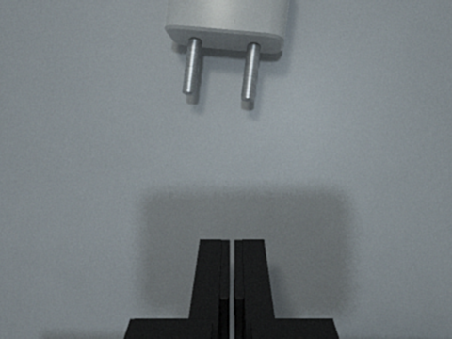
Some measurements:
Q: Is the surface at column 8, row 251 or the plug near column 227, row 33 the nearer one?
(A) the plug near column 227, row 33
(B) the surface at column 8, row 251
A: A
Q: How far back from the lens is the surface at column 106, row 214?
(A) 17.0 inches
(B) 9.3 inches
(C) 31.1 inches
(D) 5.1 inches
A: D
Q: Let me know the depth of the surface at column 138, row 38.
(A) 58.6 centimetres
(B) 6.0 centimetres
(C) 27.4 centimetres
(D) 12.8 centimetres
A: D
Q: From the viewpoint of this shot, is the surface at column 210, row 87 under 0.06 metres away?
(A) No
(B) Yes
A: A
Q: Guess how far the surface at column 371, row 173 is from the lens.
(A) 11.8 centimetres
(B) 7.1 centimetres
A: A
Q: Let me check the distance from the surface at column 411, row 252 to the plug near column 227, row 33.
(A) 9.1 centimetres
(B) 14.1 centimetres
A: A
